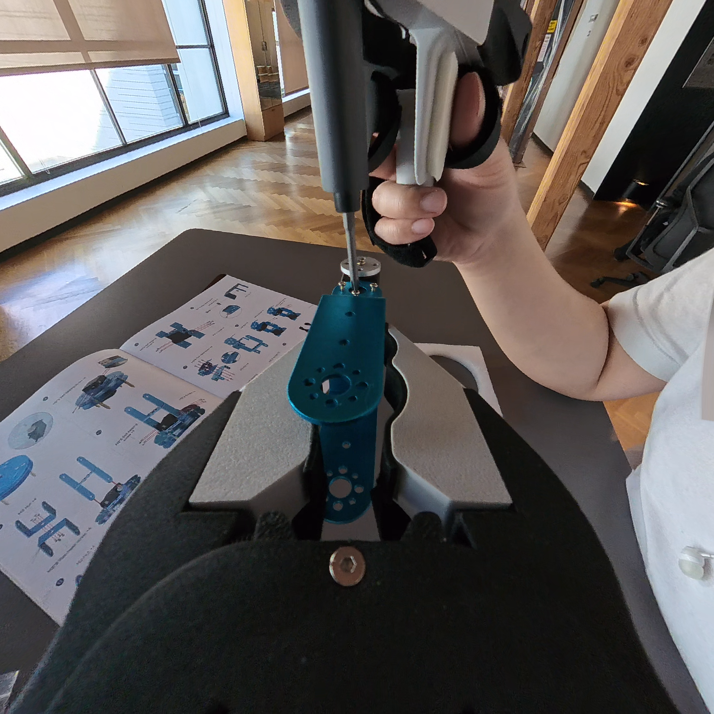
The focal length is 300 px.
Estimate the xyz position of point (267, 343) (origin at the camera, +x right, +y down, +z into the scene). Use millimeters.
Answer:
(-127, -19, 424)

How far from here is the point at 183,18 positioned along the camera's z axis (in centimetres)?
402.8

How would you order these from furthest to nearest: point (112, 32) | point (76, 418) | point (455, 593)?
point (112, 32), point (76, 418), point (455, 593)

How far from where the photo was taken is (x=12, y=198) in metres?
2.522

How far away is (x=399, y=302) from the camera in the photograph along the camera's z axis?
0.503 metres

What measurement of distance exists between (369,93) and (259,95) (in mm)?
6540

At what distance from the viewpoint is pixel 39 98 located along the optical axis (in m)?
2.727

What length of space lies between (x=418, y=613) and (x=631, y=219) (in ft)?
16.470

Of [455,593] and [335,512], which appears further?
[335,512]

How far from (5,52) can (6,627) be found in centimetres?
435.4

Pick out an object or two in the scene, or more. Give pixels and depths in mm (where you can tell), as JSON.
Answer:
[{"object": "herringbone wood floor", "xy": [193, 200], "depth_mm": 3430}, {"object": "silver round hub", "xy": [362, 267]}, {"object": "blue metal bracket", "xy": [340, 370], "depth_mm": 89}, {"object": "counter", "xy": [444, 301], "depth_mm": 507}]

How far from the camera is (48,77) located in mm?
2759

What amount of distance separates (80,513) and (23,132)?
13.798 ft

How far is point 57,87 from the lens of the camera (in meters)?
2.835

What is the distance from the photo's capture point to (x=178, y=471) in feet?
0.230

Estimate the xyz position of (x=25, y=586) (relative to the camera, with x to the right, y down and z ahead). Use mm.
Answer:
(-257, 178, 233)

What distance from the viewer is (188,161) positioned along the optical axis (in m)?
4.352

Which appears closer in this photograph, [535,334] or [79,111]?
[535,334]
